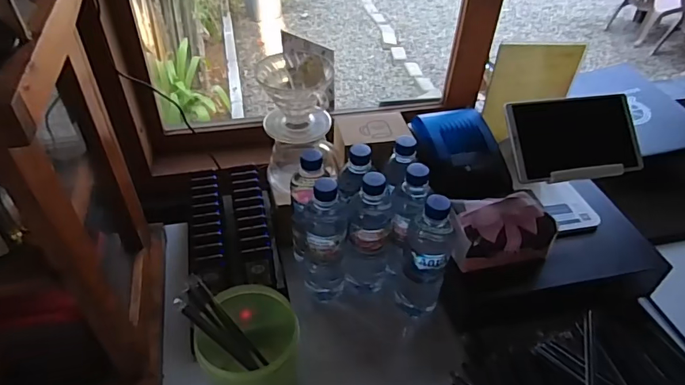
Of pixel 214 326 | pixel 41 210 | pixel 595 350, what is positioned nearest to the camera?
pixel 41 210

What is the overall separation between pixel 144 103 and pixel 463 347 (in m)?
0.669

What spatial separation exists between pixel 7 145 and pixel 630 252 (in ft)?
2.507

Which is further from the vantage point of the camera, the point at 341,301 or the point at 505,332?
the point at 341,301

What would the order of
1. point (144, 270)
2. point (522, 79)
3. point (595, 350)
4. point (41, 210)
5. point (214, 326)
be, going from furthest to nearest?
point (522, 79)
point (144, 270)
point (595, 350)
point (214, 326)
point (41, 210)

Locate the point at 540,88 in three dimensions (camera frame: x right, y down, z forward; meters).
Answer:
(0.352, -0.184, 0.817)

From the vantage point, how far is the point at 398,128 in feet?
2.472

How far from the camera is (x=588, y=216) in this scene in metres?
0.741

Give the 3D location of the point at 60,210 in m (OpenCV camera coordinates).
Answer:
(-0.263, 0.016, 0.430)

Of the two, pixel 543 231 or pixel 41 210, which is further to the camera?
pixel 543 231

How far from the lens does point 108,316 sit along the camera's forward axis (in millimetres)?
526

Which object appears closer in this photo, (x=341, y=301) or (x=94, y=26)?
(x=94, y=26)

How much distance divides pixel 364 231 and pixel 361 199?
0.164 ft

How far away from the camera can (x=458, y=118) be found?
769 millimetres

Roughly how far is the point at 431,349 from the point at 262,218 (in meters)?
0.320

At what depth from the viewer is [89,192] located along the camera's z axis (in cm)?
55.6

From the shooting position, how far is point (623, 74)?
113.2cm

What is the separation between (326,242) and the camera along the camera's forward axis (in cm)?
63.2

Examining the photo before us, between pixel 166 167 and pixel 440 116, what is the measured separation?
0.521 meters

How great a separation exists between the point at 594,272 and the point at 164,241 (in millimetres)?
682

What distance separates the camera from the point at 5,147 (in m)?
0.349

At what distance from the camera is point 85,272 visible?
0.485 meters

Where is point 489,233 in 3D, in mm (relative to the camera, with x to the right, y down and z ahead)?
(202, 56, 632)
